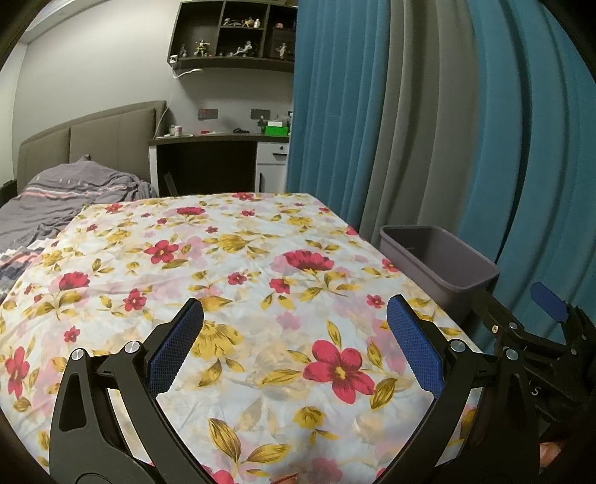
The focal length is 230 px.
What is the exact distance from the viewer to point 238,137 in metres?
1.318

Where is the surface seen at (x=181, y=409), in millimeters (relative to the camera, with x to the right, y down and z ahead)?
(-104, 157, 142)

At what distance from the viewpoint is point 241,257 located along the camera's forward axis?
0.384 meters

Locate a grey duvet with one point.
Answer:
[56, 197]

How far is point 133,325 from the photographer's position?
213 mm

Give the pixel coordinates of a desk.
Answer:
(209,156)

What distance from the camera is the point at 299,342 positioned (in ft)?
0.787

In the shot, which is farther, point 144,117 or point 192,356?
point 144,117

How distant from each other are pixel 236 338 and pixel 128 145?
5.784ft

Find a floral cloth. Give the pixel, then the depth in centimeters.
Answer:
[231,268], 35.2 centimeters

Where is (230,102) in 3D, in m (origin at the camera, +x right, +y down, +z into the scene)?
(-0.560, -1.157, 1.646)

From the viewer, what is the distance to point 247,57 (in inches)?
50.66

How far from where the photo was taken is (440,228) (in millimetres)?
511

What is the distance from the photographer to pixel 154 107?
4.323 ft

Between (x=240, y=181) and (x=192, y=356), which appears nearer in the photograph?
(x=192, y=356)

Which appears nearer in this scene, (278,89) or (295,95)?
(295,95)

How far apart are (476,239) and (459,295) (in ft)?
0.774

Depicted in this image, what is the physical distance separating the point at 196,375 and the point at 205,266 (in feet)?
0.641

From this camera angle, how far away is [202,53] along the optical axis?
1.230 meters

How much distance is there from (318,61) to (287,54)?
0.781 meters
